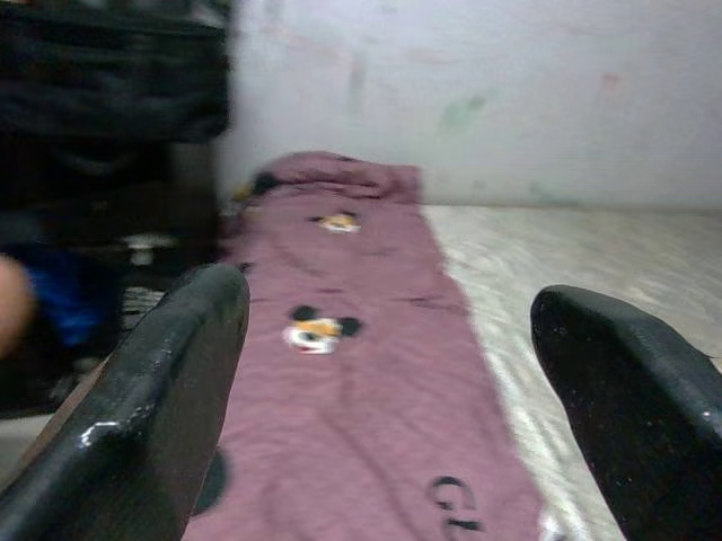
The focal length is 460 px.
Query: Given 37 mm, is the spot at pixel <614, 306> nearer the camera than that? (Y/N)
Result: N
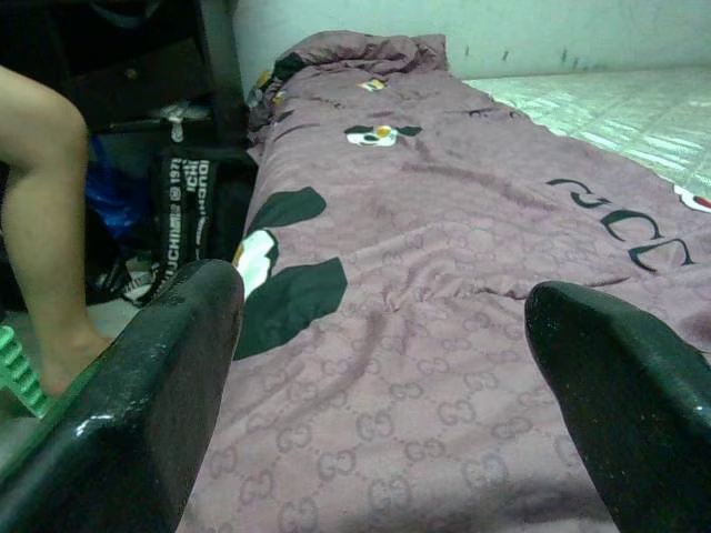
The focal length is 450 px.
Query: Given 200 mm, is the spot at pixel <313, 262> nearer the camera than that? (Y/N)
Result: N
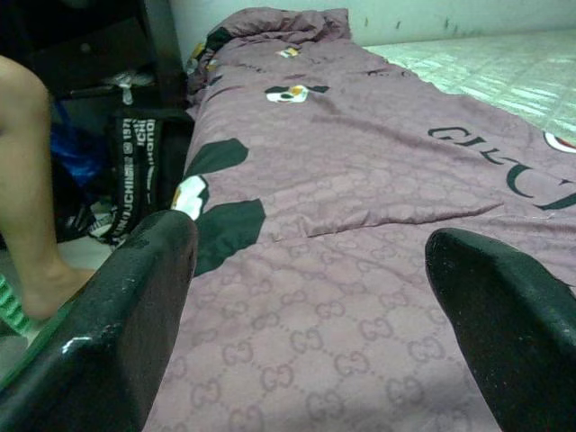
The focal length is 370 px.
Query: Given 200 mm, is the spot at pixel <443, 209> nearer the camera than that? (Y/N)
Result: N
